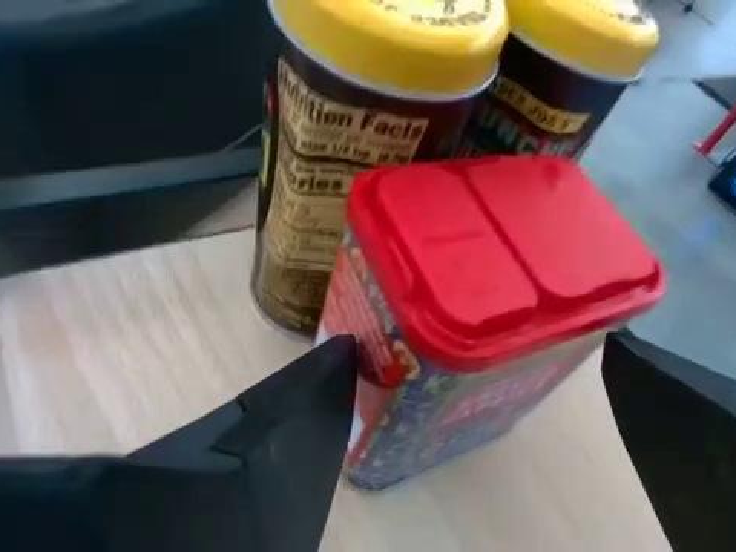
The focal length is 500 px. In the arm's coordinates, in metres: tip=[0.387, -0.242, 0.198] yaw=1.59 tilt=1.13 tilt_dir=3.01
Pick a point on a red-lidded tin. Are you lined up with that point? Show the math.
Red-lidded tin: pixel (497, 267)
Spot straight below the gripper: (479, 361)
Error right in the image ≈ -0.008 m (as if seen from straight overhead; perspective puts the point's pixel right of the landing spot)
Error up in the image ≈ 0.001 m
Image right, in the arm's axes = (cos(yaw), sin(yaw)) = (cos(1.59), sin(1.59)) = (-0.019, 1.000)
Image up, in the arm's axes = (-sin(yaw), cos(yaw)) = (-1.000, -0.019)
Move = error right × image right + error up × image up = -0.008 × (-0.019, 1.000) + 0.001 × (-1.000, -0.019) = (-0.001, -0.008) m
Target = tip + move = (0.387, -0.242) + (-0.001, -0.008) = (0.386, -0.250) m
Distance to move = √((-0.001)² + (-0.008)²) = 0.008 m
Lined up (within 0.02 m)? 0.008 < 0.02, so yes
